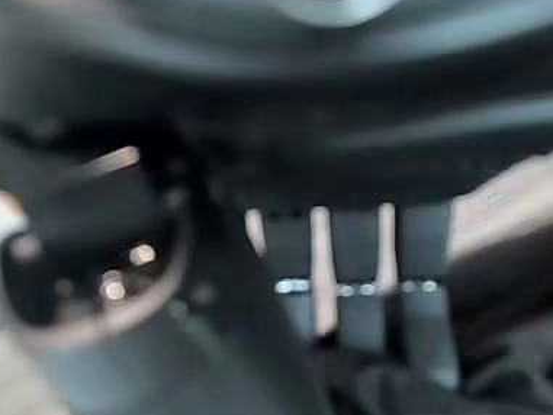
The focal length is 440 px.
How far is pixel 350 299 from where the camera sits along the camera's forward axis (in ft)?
0.48

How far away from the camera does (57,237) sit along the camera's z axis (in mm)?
74

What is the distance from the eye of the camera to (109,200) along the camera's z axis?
0.07m

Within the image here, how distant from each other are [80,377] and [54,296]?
1.3 cm

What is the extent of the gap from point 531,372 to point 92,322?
0.444 feet

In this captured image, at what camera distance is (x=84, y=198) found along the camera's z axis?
0.231 feet

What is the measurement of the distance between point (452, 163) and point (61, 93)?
55mm

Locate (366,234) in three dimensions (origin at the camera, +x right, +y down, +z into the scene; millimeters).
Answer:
(30, 9, 145)

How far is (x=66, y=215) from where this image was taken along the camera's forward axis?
7.2 cm

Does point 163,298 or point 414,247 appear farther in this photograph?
point 414,247

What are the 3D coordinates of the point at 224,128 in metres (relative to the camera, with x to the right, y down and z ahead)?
(-0.007, -0.011, 0.066)

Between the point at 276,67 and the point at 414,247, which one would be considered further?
the point at 414,247

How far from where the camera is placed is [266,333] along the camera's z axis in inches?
3.12

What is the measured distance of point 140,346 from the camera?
0.223 feet

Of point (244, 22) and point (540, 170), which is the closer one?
point (244, 22)

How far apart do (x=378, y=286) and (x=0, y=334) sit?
1.77 metres

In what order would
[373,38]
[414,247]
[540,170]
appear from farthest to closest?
[540,170], [414,247], [373,38]

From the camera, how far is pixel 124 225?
7.2 cm

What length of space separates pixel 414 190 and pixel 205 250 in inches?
1.63

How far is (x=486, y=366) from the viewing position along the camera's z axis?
0.14 metres

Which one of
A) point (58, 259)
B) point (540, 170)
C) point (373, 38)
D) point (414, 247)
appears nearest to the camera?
point (373, 38)

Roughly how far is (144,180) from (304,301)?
89 mm

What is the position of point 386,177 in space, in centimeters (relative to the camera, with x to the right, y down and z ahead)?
(1.9, -0.5, 7.5)
